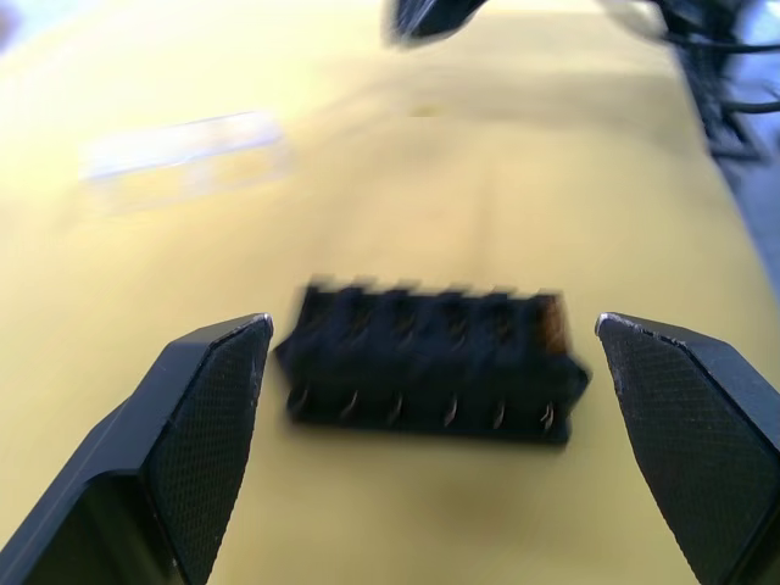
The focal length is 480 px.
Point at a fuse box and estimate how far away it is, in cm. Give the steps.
Position in the image: (433, 358)
Opposite edges: (277, 347), (589, 371)
Span in the image = √((589 - 277)² + (371 - 347)²) = 313 px
Real span ≈ 10.1 cm
Distance = focal length · real span / span in the image = 480 · 10.1 / 313 = 15.5 cm
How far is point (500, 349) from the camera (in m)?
0.151
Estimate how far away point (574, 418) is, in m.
0.163
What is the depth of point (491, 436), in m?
0.153
